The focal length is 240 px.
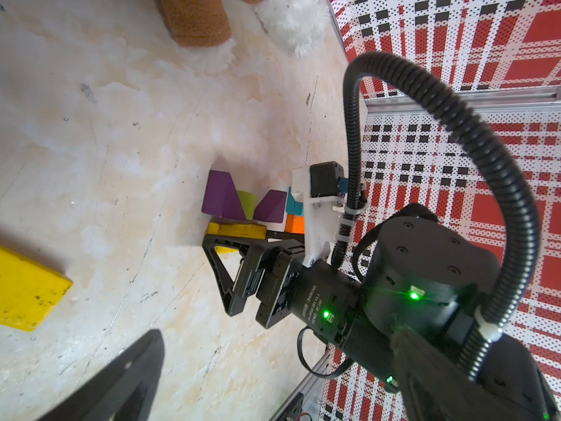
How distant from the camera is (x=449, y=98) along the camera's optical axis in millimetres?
97

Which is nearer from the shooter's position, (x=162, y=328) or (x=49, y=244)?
(x=49, y=244)

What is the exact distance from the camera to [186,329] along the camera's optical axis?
0.246 m

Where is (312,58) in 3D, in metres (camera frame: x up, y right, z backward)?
(0.232, 0.053, -0.384)

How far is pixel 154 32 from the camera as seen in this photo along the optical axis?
0.174 meters

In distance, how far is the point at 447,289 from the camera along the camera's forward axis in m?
0.132

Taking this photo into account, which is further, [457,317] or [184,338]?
[184,338]

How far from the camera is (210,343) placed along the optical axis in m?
0.281

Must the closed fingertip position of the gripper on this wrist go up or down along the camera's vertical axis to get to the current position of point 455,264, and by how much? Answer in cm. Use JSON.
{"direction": "up", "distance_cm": 1.9}

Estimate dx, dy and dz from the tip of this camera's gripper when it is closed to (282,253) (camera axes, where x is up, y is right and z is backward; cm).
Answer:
(1.5, 0.3, -10.9)

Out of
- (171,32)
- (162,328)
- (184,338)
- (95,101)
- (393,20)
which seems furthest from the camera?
(393,20)

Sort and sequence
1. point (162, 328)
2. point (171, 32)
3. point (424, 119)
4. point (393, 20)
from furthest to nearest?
point (424, 119) > point (393, 20) > point (162, 328) > point (171, 32)

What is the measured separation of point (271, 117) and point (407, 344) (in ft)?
0.934

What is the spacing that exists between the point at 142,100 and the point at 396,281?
0.694 feet

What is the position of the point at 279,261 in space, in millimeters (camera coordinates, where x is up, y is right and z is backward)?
(-41, -1, -203)

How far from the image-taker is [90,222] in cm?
16.0

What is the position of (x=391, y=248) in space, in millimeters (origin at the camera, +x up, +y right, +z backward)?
(-23, 70, -152)

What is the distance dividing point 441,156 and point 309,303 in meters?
0.646

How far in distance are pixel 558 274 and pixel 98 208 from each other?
834mm

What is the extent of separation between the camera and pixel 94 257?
0.165m

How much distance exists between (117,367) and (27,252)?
4.68 inches

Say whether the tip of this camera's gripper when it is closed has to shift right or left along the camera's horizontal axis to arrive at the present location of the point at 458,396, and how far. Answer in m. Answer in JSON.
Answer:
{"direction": "right", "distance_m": 0.048}

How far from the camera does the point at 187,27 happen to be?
163 millimetres

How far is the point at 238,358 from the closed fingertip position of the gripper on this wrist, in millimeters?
287

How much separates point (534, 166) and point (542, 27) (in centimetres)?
29.2

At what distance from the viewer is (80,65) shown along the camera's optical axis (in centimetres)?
14.2

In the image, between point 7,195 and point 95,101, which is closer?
point 7,195
